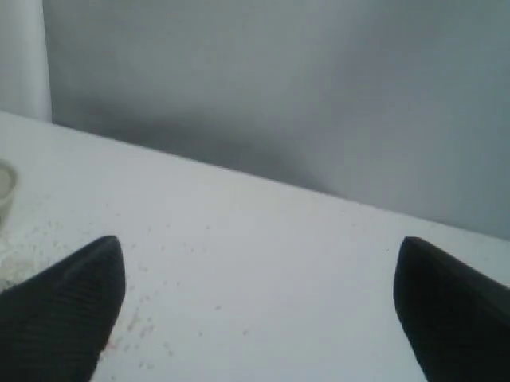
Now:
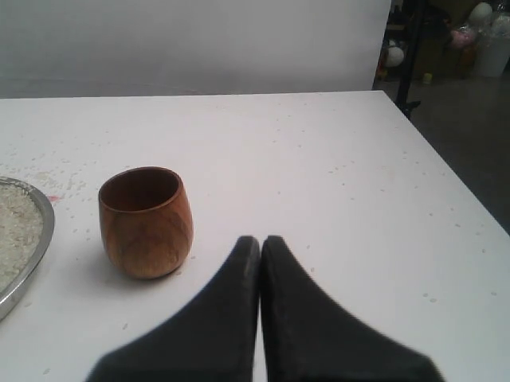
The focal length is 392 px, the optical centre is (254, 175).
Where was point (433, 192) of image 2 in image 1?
out of view
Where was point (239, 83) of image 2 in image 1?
[389, 194]
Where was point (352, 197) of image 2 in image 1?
out of view
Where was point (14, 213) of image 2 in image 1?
out of view
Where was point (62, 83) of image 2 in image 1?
[176, 137]
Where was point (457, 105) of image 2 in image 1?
out of view
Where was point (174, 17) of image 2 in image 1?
[332, 96]
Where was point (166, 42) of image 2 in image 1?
[311, 123]
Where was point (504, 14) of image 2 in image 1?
out of view
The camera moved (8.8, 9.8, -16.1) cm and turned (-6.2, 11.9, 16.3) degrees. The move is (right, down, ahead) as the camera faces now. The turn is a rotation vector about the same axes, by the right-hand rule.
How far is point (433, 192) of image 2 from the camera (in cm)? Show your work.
Same point in image 1: out of view, so can't triangulate
Depth by eye ≈ 45.1 cm
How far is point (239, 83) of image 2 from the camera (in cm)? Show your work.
Same point in image 1: (389, 194)
Lens distortion: small
Without the rotation = (389, 194) rotated by (6.2, -11.9, -16.3) degrees = (298, 126)
Parallax in x = 298 - 239 = 59 px
Pixels from centre = 298 - 254 = 44 px
Depth = (focal length * move right - pixels from centre * move ahead) / parallax = (392 * 8.8 - 44 * (-16.1)) / 59 = (3449.6 - (-708.4)) / 59 = 4158 / 59 = 70.5 cm
